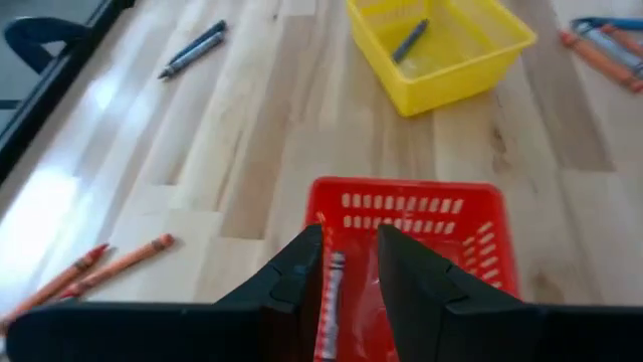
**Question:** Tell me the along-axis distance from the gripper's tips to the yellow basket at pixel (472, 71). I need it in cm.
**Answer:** 17.4

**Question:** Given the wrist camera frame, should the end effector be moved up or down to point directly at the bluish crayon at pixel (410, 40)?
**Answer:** up

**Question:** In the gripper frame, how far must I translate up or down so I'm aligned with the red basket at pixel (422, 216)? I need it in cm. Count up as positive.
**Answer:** -3.9

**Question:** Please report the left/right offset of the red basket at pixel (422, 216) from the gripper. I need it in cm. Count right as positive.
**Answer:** 5.5

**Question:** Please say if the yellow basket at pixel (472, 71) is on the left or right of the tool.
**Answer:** right

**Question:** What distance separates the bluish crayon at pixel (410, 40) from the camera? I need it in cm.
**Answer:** 33.5

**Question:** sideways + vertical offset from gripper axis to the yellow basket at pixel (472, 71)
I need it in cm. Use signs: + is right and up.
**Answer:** (10.7, 5.1)

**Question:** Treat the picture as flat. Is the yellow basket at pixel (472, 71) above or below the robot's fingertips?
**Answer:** above

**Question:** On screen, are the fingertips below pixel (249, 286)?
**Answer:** no

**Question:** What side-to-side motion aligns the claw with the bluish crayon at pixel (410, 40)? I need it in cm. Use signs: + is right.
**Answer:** 7.8

